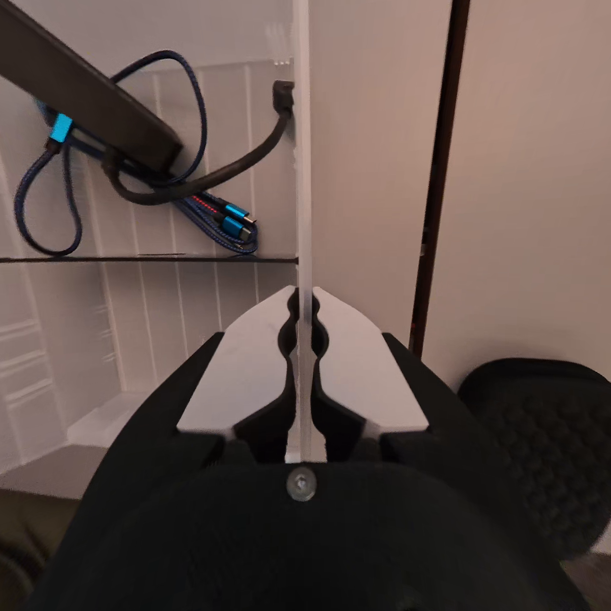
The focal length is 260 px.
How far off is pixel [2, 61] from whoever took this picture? Depth: 11.6 centimeters.
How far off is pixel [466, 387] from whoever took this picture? Depth: 21.2 centimeters.
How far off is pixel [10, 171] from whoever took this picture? Depth: 16.5 centimeters.
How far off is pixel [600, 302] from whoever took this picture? Depth: 18.6 centimeters.
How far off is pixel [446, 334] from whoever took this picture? Depth: 20.4 centimeters.
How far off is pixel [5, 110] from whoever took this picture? Depth: 15.8 centimeters.
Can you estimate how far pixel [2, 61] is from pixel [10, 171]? I get 7.6 centimeters.
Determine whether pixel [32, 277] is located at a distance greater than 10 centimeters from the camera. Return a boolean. True
